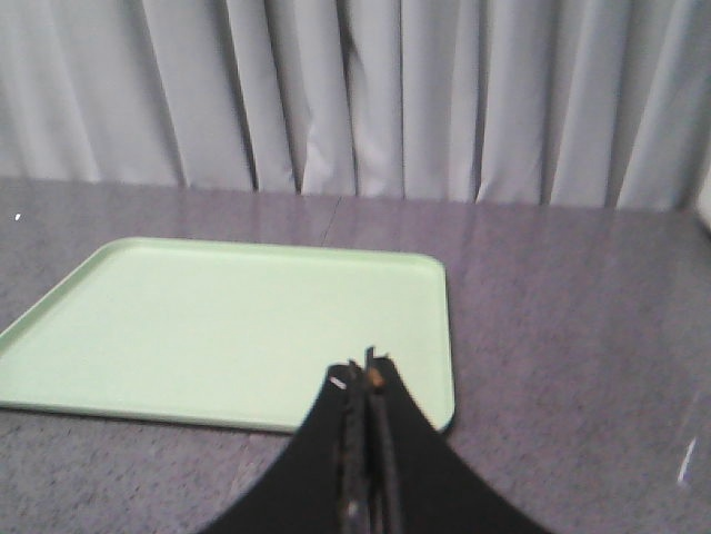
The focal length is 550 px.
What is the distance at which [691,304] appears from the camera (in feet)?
1.763

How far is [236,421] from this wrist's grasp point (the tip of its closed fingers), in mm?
288

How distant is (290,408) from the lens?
40.2 cm

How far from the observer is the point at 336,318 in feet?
1.653

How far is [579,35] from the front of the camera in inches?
25.65

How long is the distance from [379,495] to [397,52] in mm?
696

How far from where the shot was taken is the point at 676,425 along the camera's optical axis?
1.302 feet

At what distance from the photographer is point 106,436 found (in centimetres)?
38.5

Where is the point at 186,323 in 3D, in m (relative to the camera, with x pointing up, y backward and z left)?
(-0.062, -0.492, 0.149)

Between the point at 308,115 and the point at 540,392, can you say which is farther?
the point at 308,115

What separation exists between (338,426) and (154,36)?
744 mm

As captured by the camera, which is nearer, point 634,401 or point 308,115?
point 634,401

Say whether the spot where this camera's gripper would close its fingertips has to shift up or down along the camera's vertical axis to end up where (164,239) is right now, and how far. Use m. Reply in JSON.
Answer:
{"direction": "up", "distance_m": 0.048}

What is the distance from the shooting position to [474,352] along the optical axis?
471 mm

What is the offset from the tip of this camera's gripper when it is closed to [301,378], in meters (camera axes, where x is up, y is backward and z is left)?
(-0.066, -0.315, 0.043)

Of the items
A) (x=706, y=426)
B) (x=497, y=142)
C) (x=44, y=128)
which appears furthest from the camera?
(x=44, y=128)

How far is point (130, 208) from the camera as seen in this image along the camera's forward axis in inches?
29.36

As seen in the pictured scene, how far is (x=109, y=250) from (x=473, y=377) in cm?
41.6

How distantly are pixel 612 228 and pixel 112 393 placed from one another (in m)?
0.595

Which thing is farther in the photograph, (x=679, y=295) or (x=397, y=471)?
(x=679, y=295)

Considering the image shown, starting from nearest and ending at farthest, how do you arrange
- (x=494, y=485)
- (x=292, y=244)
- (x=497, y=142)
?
(x=494, y=485) → (x=292, y=244) → (x=497, y=142)

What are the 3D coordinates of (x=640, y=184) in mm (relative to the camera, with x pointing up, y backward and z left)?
(92, -729, -381)

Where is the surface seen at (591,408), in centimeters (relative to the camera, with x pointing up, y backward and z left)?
(-11.5, -41.2, -17.9)

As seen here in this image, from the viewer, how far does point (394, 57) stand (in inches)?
27.70

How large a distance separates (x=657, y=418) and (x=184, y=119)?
0.662m

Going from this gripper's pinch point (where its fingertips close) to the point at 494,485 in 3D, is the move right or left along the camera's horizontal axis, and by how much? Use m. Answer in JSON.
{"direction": "right", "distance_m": 0.088}

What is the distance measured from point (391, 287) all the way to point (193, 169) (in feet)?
1.335
